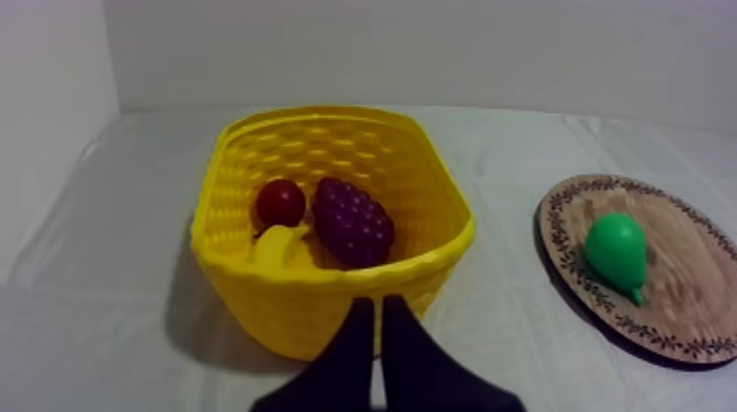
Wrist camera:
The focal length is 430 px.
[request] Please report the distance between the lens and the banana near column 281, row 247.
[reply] The depth is 37.0 centimetres.
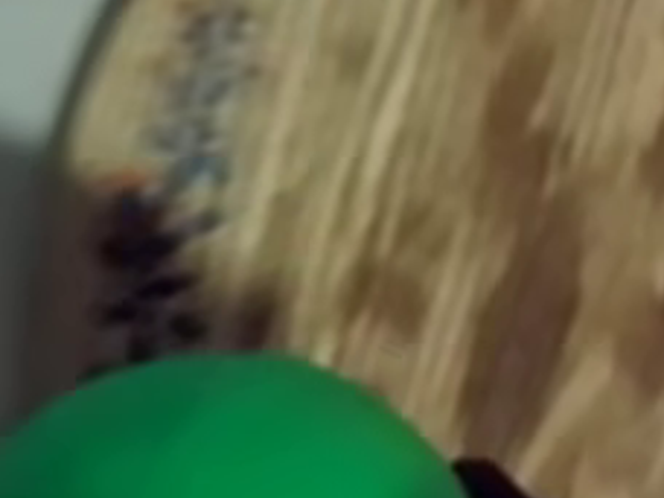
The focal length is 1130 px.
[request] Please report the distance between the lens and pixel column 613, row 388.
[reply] The depth is 27.1 centimetres.
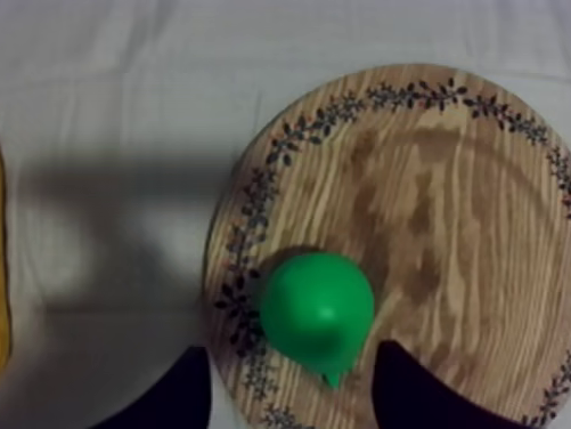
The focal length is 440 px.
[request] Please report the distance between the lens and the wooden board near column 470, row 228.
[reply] The depth is 30.5 centimetres.
